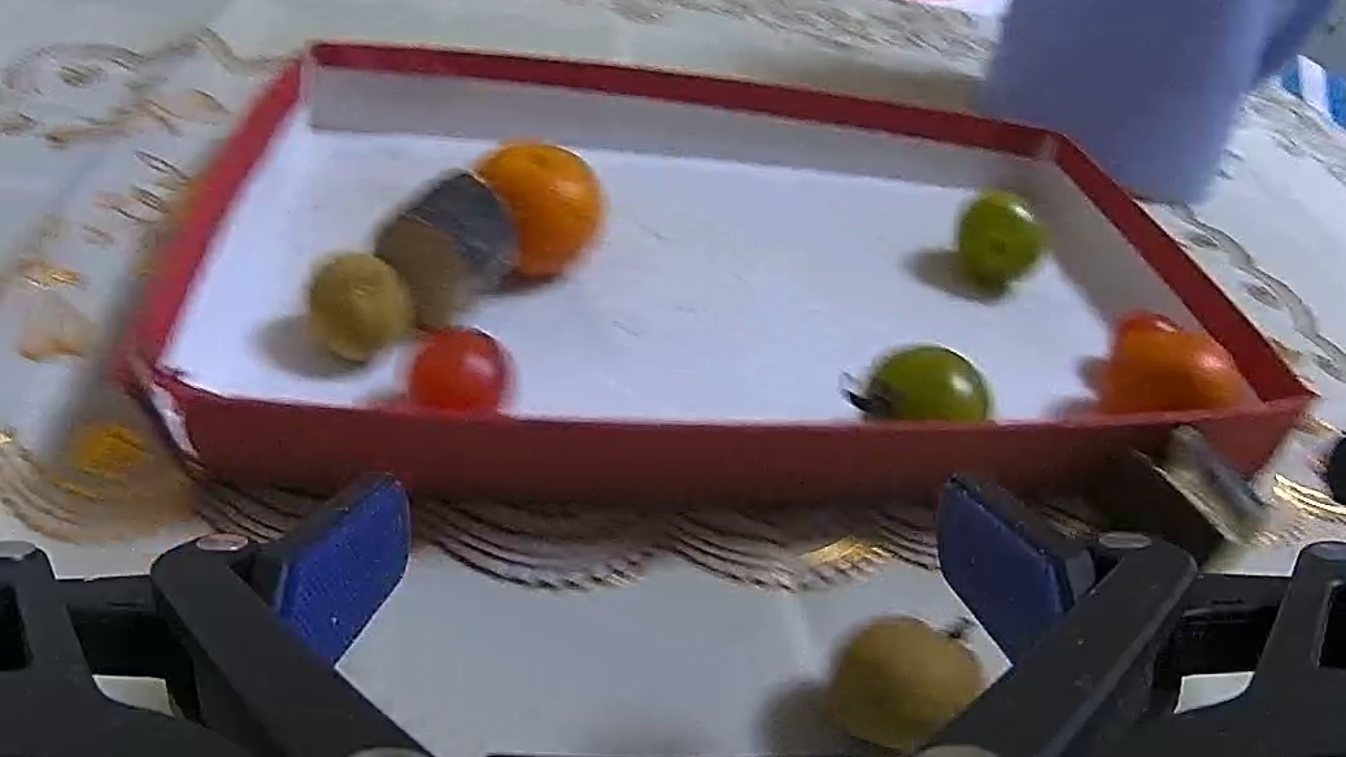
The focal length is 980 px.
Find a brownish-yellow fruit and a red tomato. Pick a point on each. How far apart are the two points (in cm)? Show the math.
Brownish-yellow fruit: pixel (356, 307), depth ≈ 23.0 cm
Red tomato: pixel (457, 366), depth ≈ 21.4 cm
Difference in the image plane ≈ 3.2 cm
Depth difference = 23.0 - 21.4 = 1.6 cm
Total distance = √(difference in the image plane² + depth difference²) = √(3.2² + 1.6²) = 3.6 cm
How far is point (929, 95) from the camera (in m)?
0.528
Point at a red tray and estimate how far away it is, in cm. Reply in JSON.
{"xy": [687, 460], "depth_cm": 20.5}
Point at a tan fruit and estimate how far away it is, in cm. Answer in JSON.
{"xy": [905, 679], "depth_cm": 16.4}
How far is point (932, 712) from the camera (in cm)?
16.3
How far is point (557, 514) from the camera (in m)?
0.213
